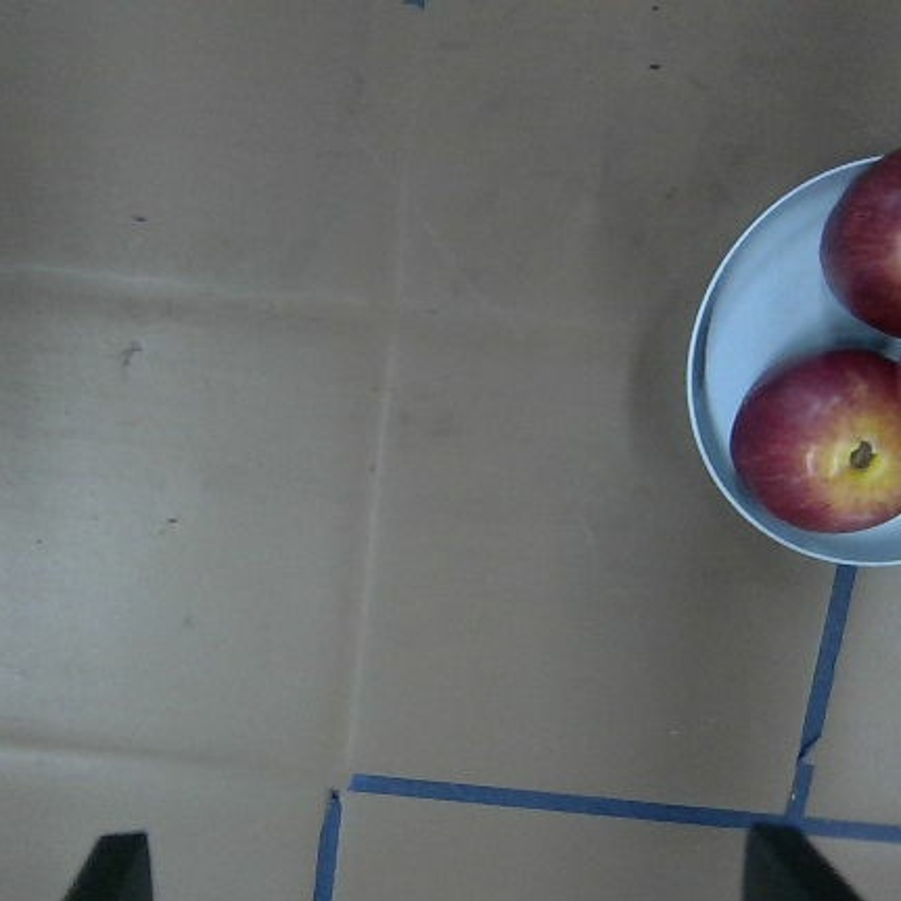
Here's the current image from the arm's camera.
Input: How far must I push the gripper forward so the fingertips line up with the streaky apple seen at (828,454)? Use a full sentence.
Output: To be level with the streaky apple seen at (828,454), the gripper must still advance 238 mm.
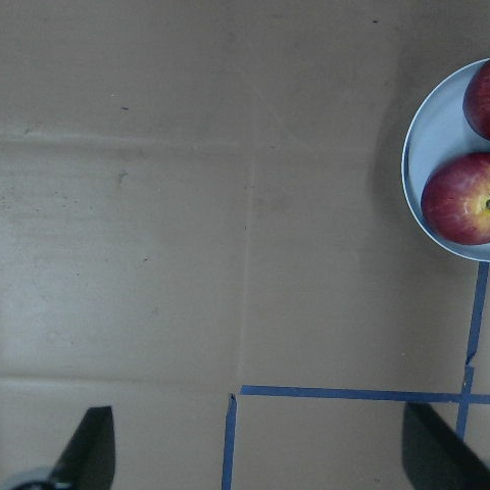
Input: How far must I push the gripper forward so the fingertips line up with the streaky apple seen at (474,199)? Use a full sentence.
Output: To be level with the streaky apple seen at (474,199), the gripper must still advance 230 mm.
